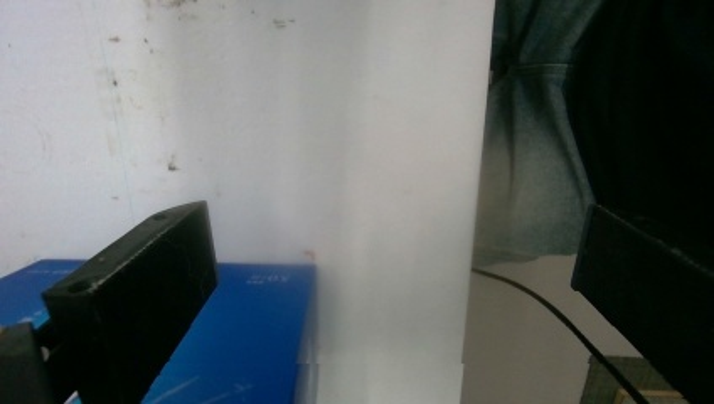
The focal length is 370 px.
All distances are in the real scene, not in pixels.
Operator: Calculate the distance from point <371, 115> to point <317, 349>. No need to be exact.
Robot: The distance is about 217 mm.
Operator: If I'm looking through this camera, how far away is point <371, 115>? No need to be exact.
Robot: It's 292 mm away.
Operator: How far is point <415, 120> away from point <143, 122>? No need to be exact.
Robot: About 217 mm.
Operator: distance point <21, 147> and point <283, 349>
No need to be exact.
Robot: About 276 mm, straight-line.
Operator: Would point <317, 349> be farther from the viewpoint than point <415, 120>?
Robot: Yes.
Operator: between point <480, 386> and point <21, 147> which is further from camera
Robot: It's point <480, 386>.
